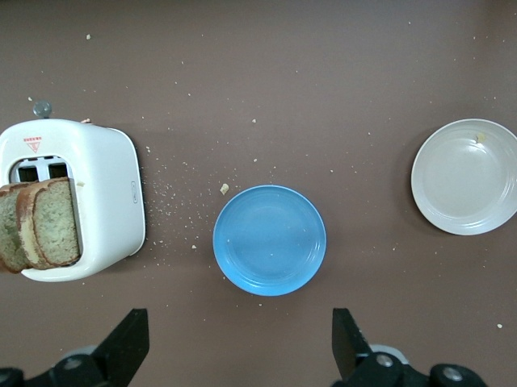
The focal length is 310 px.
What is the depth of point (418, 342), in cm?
57.6
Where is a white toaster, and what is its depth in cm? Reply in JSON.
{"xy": [40, 149], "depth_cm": 40.7}
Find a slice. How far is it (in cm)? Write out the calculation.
Pixel: (47, 230)
Edge pixels: (40, 182), (52, 267)
Span in the image = sqrt((52 - 40)^2 + (267 - 182)^2) = 86 px
Actual span: about 10.5 cm
Distance from the camera = focal length * actual span / span in the image = 310 * 10.5 / 86 = 37.8 cm
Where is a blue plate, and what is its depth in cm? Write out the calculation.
Pixel: (270, 237)
Edge pixels: (213, 240), (325, 240)
Span in the image = 325 - 213 = 112 px
Actual span: about 19.7 cm
Distance from the camera = focal length * actual span / span in the image = 310 * 19.7 / 112 = 54.5 cm
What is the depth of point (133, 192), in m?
0.525
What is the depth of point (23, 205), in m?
0.349
